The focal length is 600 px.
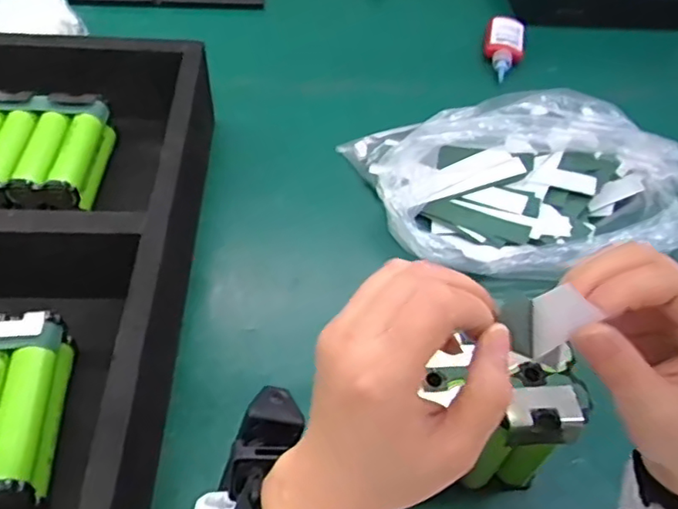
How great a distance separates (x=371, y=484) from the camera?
0.258 meters

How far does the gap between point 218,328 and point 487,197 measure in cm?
33.2

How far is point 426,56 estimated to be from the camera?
143.1cm

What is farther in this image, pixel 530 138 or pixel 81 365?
pixel 530 138

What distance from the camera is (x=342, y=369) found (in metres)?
0.241

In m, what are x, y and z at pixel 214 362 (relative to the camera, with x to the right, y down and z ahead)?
(-0.116, 0.101, 0.569)

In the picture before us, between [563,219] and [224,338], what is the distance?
15.56 inches

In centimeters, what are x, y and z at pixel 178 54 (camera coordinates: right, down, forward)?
(-17.9, -22.3, 66.6)

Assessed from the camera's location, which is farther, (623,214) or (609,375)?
(623,214)

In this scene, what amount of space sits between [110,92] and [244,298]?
11.35 inches

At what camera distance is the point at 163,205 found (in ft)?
1.751

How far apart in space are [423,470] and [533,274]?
431 mm

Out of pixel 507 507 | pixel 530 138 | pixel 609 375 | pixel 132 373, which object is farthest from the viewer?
pixel 530 138

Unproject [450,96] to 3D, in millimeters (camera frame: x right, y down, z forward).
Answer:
(276, -392, 1486)

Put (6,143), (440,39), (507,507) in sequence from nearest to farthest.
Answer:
1. (507,507)
2. (6,143)
3. (440,39)

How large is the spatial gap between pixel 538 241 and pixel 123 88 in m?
0.499

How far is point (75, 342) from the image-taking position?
547 millimetres

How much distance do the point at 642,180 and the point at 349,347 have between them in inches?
24.63

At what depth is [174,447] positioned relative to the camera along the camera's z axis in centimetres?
52.0

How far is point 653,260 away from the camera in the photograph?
0.269 metres

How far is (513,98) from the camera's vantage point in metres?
0.819

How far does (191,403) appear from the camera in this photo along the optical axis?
54.5 cm

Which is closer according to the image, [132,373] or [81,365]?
[132,373]
